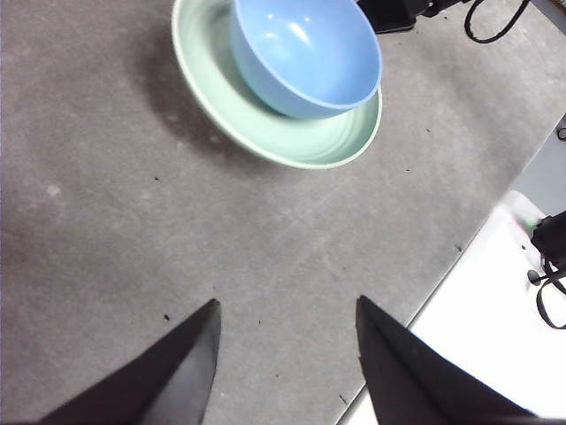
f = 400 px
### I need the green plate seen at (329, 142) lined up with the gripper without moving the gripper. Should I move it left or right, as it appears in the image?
left

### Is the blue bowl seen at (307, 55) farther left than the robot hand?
No.

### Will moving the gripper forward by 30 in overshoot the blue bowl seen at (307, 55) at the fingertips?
Yes.

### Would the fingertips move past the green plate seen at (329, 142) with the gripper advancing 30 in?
Yes.

